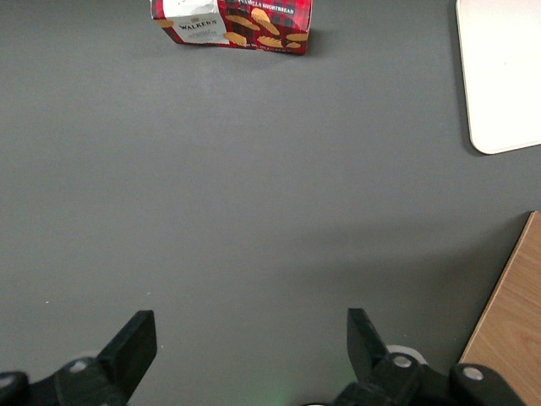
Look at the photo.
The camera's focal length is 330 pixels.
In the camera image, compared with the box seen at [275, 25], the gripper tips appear lower.
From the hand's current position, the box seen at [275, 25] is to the right.
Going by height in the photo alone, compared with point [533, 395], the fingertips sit higher.
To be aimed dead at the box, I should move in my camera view up.
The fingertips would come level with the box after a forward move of 31.9 centimetres.
